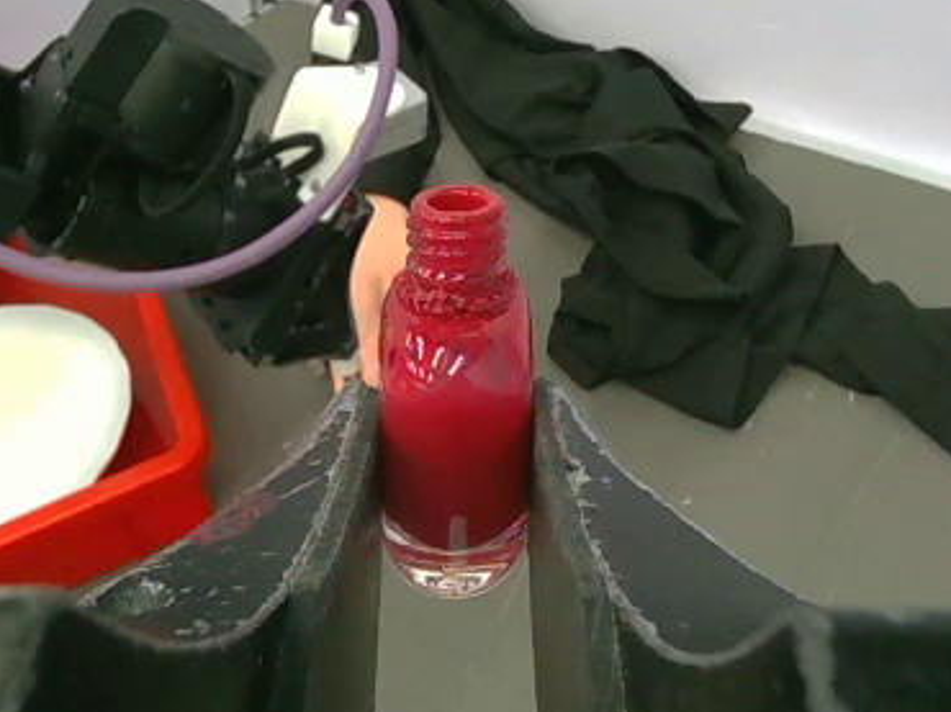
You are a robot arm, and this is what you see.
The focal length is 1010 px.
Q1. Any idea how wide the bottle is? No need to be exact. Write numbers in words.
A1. Two centimetres.

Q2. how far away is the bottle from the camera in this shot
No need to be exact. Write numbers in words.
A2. Twelve centimetres.

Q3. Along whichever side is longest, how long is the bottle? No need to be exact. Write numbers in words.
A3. Five centimetres.

